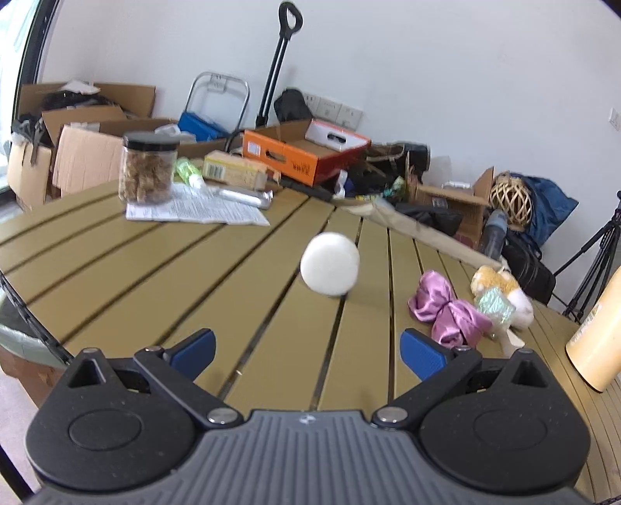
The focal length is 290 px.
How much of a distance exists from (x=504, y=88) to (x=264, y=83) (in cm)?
100.6

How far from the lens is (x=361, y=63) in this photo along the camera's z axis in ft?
3.07

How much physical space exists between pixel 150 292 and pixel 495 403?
0.26m

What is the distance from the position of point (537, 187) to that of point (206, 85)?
57.34 inches

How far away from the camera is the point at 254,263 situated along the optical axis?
1.078 feet

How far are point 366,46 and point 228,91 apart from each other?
61.6cm

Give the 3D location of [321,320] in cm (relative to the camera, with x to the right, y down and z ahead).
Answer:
(1.2, 5.8, 27.8)

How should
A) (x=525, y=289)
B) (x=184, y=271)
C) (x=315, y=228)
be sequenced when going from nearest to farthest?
(x=184, y=271) < (x=315, y=228) < (x=525, y=289)

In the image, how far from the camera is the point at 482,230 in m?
0.75

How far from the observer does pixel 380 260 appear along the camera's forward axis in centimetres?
44.7

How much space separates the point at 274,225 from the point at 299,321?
0.21m

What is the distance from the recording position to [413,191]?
76.2 centimetres

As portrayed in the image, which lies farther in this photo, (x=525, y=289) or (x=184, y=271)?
(x=525, y=289)

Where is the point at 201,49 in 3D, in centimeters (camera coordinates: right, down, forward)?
(-49.6, -96.7, 100.7)

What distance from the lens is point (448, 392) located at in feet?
0.22

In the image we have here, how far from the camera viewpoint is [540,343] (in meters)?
0.38

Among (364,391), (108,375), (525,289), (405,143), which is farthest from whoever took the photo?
(405,143)

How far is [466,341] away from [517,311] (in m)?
0.20

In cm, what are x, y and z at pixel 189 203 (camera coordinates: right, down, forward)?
(-17.9, -8.5, 40.6)

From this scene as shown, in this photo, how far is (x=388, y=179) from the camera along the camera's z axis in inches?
28.87

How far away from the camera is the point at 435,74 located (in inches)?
34.74

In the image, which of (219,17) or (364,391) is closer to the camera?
(364,391)
